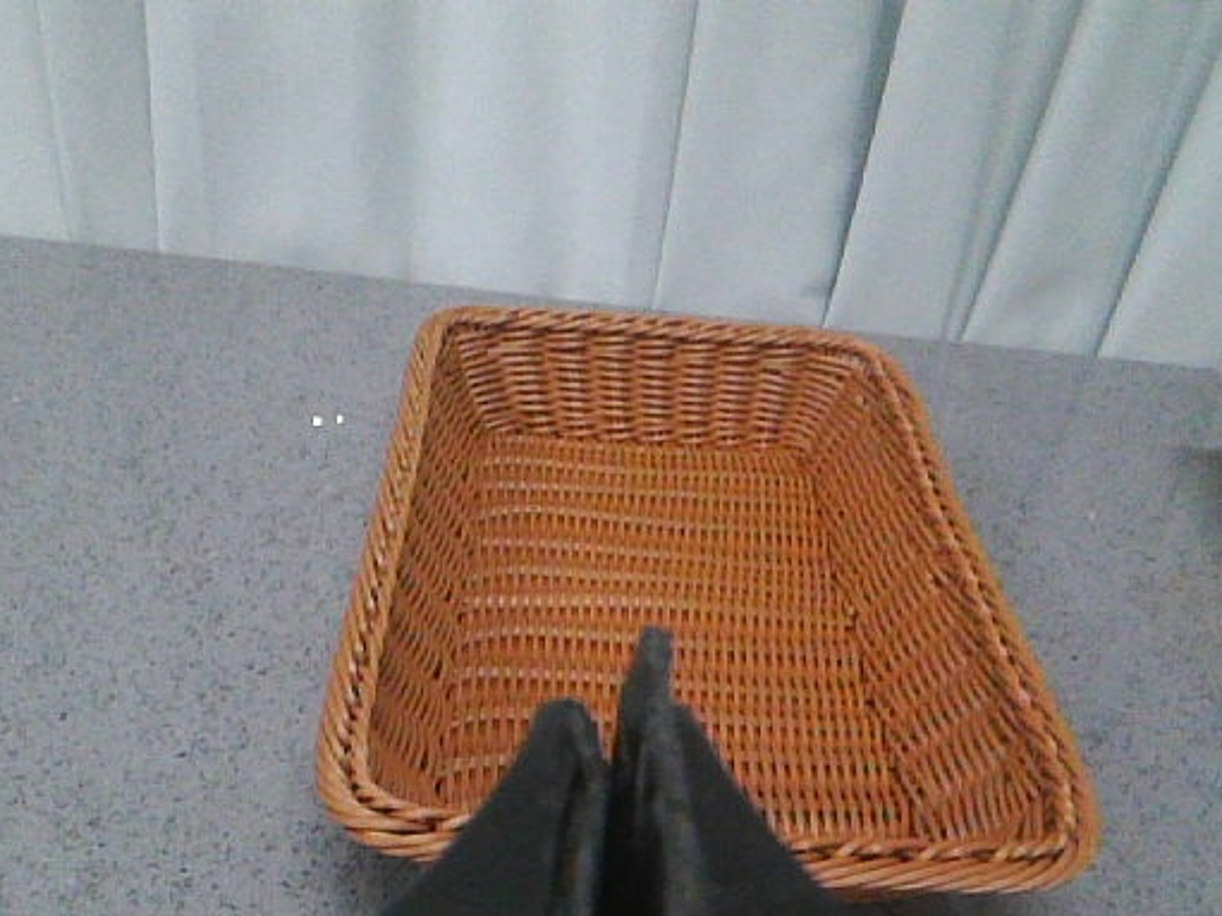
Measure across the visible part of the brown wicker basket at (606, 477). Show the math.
Real size ≈ 24.2 cm
Edges: (360, 571), (1018, 628)
Apparent size = √((1018 − 360)² + (628 − 571)²) = 660 px
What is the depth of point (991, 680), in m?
0.424
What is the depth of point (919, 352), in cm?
76.6
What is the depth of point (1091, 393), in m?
0.748
